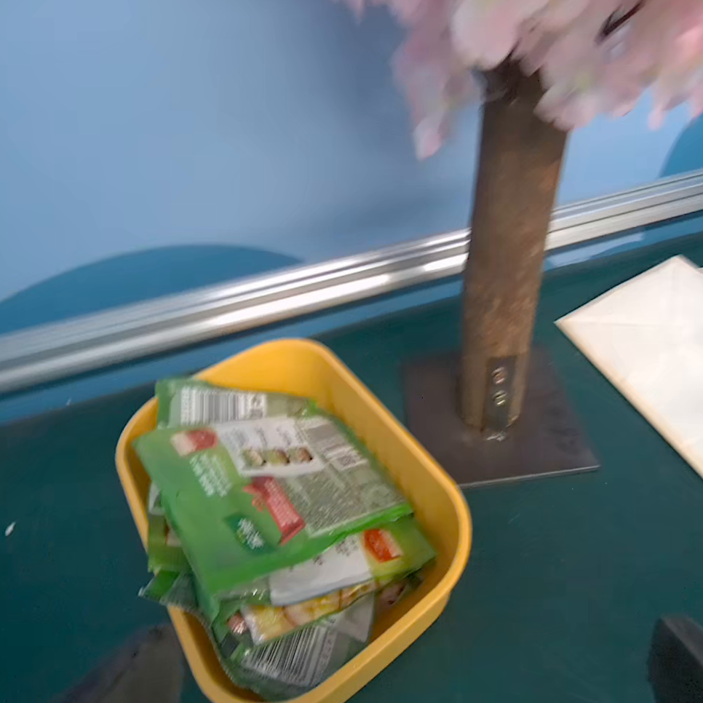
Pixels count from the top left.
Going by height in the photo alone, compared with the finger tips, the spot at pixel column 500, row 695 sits lower.
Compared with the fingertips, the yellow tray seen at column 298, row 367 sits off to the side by 9.2 centimetres left.
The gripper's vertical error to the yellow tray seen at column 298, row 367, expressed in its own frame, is 9.8 centimetres down.
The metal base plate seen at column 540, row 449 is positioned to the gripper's right.
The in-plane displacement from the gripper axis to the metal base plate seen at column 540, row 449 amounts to 9.4 centimetres right and 15.0 centimetres down.
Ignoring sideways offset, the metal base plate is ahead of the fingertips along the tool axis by 23.7 centimetres.
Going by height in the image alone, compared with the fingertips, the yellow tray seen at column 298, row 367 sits higher.
